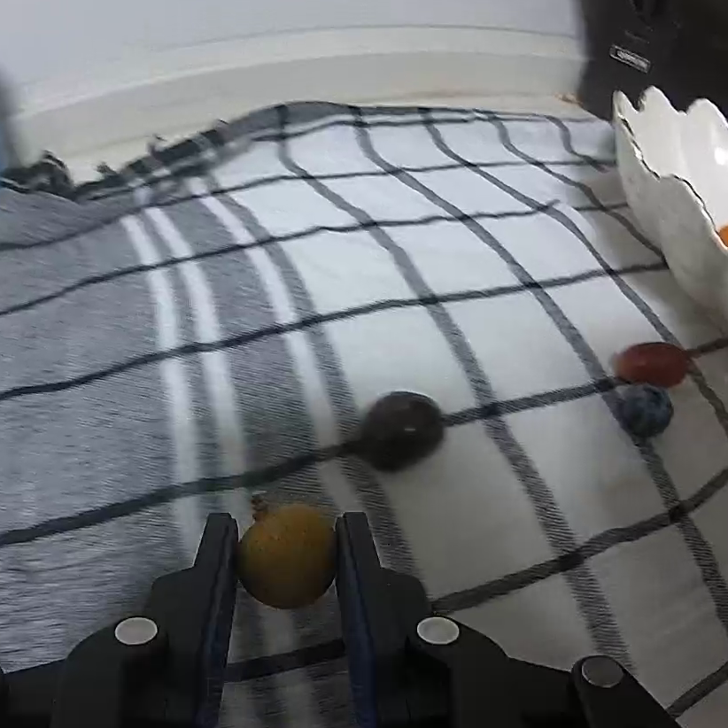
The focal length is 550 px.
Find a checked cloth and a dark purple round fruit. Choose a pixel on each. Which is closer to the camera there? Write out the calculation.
Checked cloth: pixel (469, 286), depth: about 23.4 cm
Dark purple round fruit: pixel (403, 429), depth: about 16.3 cm
Depths: 16.3 < 23.4
Answer: dark purple round fruit
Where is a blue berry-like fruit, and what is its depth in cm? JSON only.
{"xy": [646, 410], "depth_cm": 17.2}
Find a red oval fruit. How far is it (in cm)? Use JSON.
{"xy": [655, 363], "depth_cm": 18.4}
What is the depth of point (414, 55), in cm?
37.3
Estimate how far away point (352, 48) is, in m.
0.361
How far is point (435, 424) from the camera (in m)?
0.166
